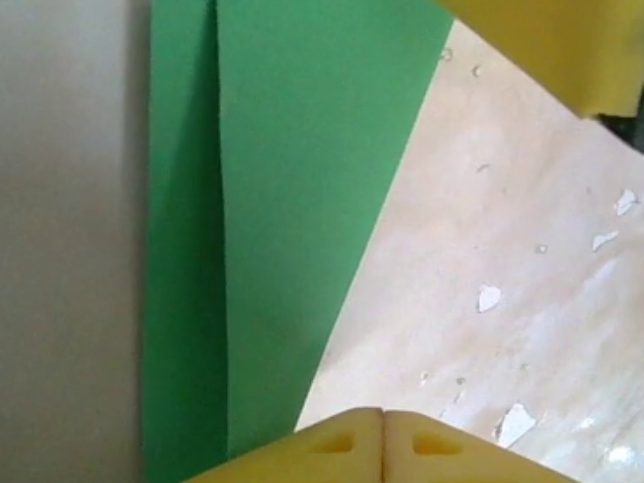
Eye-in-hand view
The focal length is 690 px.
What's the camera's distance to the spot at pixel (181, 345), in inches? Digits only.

3.4

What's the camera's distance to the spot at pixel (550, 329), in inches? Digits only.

5.9

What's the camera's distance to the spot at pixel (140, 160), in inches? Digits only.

3.0

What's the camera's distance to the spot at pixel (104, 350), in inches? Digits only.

3.2

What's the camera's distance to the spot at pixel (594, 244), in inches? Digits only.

5.8

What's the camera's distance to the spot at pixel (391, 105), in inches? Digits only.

3.6

